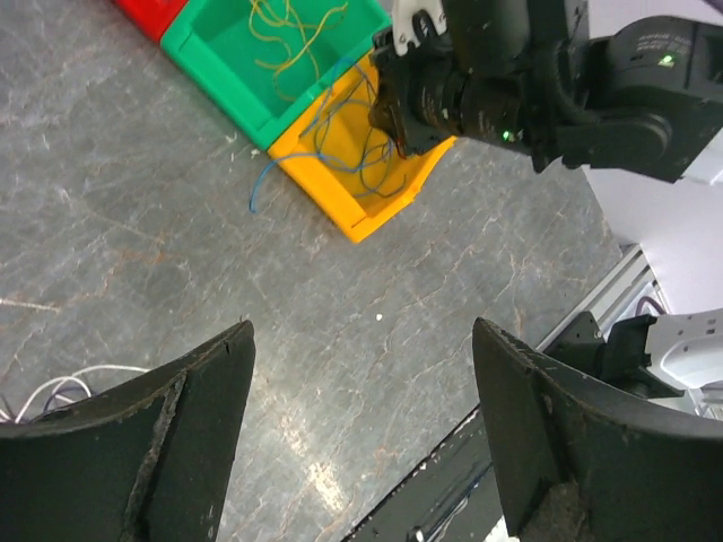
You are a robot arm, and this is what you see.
The left-right offset of the yellow bin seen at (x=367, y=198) with respect to the end effector is 0.3 centimetres to the right.
Measured from the camera, the yellow bin is 46.4 centimetres away.
